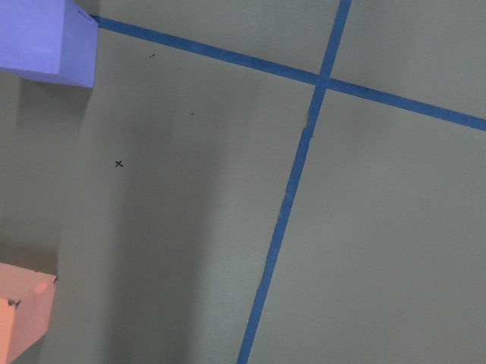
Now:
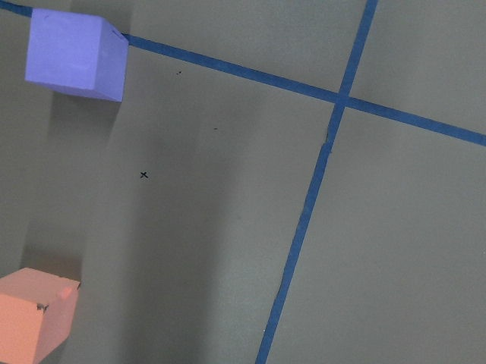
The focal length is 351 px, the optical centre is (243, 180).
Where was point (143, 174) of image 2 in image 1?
[118, 163]
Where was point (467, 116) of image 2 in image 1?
[452, 96]
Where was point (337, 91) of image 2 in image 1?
[318, 72]
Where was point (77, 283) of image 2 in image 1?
[53, 277]
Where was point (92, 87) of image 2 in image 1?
[57, 71]
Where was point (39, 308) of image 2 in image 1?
[10, 304]
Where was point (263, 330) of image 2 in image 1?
[246, 320]
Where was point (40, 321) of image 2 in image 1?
[12, 317]
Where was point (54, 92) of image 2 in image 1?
[22, 80]
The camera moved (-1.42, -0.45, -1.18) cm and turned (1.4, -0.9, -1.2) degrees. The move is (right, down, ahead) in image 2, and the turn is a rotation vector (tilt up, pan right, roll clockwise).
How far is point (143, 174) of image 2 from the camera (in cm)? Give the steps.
In image 1: (118, 163)
Lens distortion: small
Corrected for the turn = (118, 163) rotated by (-1.4, 0.9, 1.2) degrees = (125, 169)
Disparity in x = 125 - 143 = -18 px
Pixels from centre = 125 - 243 = -118 px
Depth = (focal length × move right - pixels from centre × move ahead) / disparity = (351 × (-1.42) - (-118) × (-1.18)) / (-18) = (-498.42 - 139.24) / (-18) = -637.66 / (-18) = 35.4 cm
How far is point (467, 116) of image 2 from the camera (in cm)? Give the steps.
In image 1: (452, 96)
Lens distortion: small
Corrected for the turn = (452, 96) rotated by (-1.4, 0.9, 1.2) degrees = (460, 109)
Disparity in x = 460 - 467 = -7 px, too small to triangulate
Depth ≈ 33.6 cm
